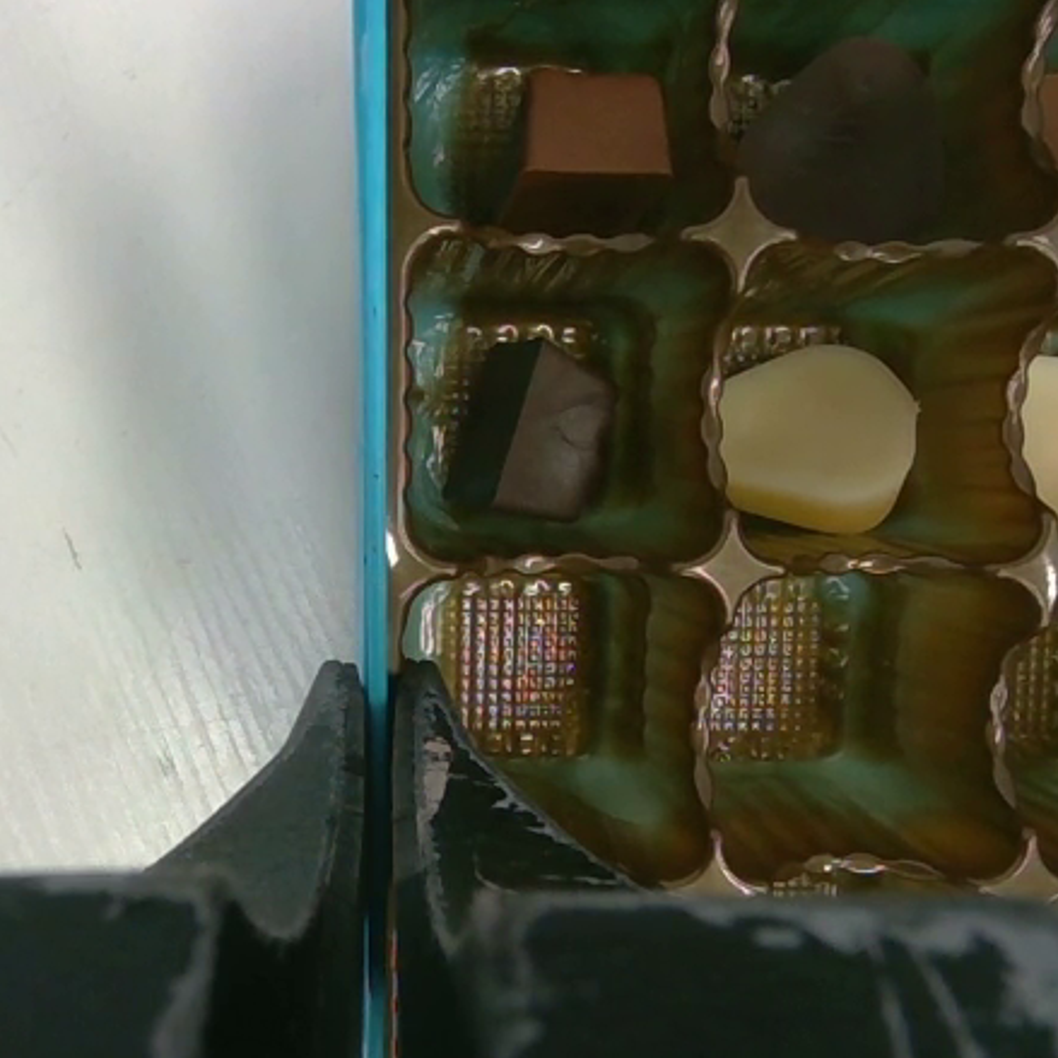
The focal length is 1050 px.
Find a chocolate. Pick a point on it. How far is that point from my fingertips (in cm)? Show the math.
Where the fingertips would meet: at (385, 683), depth ≈ 14.9 cm
Chocolate: at (543, 403), depth ≈ 17.8 cm
Ahead = object depth − fingertip depth = 17.8 − 14.9 = 2.9 cm
Right of the fingertips ≈ 2.6 cm
Down from the fingertips ≈ -4.4 cm
Total distance = √(ahead² + right² + down²) = √(2.9² + 2.6² + (-4.4)²) = 5.9 cm
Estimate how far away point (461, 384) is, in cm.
18.5
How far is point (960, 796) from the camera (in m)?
0.187
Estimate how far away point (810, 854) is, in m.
0.184
